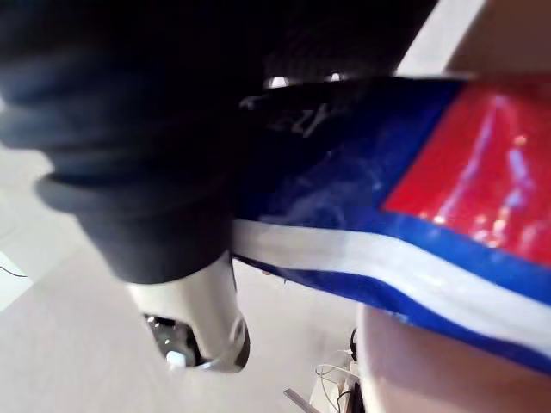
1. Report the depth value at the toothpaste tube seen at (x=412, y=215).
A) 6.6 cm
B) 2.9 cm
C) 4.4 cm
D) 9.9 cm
A
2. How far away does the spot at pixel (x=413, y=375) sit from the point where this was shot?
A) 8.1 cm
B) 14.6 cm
B
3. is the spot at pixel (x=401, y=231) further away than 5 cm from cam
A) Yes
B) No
A
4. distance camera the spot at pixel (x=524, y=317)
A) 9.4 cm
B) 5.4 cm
B
